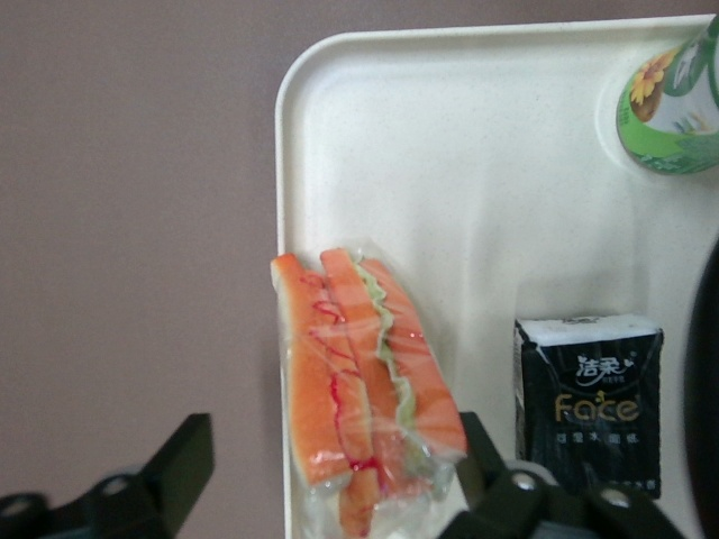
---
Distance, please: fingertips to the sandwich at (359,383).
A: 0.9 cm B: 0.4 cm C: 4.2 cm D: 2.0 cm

C

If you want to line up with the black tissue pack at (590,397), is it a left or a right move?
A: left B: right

B

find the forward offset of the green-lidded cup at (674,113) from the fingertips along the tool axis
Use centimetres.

0.5 cm.

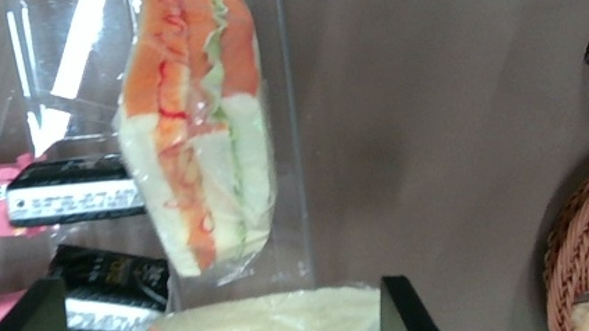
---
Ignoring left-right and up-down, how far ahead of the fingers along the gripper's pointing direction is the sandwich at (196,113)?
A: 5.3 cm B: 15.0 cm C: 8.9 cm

A

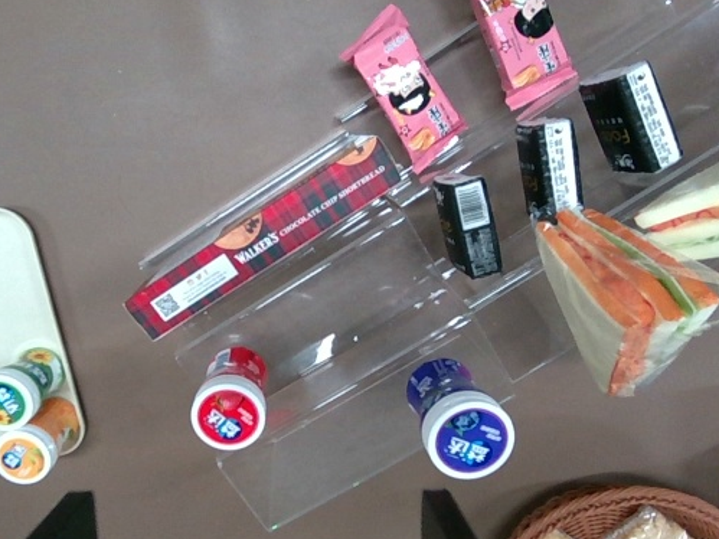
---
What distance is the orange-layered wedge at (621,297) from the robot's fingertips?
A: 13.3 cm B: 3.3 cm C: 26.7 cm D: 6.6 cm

C

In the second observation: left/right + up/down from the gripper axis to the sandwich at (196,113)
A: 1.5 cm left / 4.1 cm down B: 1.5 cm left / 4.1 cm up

B

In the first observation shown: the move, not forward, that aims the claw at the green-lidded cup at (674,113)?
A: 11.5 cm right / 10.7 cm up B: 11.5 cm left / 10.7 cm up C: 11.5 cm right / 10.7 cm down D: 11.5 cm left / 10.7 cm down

A

